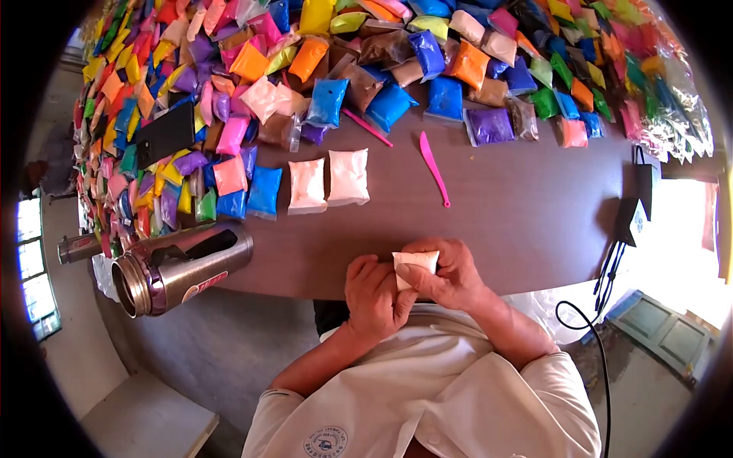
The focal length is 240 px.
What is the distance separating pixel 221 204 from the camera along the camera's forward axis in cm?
29.7

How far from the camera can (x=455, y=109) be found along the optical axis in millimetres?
275

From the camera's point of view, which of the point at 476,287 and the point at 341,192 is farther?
the point at 341,192

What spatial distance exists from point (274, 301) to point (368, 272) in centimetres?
83.0

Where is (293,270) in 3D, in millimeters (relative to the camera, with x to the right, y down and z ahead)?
(-123, 65, 321)

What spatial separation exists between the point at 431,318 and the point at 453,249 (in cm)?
16.7

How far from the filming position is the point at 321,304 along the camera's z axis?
1.362 feet

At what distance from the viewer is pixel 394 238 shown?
0.310 m

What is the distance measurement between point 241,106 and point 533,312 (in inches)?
28.42

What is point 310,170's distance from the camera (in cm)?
29.1

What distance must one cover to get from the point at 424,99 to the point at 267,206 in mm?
265

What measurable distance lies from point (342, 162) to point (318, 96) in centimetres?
9.2

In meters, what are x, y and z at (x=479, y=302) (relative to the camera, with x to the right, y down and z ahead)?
(0.125, 0.094, 0.258)

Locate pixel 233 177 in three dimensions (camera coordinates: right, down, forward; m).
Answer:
(-0.203, -0.067, 0.279)

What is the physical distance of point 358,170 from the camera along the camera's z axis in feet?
0.949

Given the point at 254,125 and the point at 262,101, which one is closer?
the point at 262,101

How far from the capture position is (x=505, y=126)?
0.271 m

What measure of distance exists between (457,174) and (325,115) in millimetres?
186

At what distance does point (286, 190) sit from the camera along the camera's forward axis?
0.979ft

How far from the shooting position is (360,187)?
0.293 m
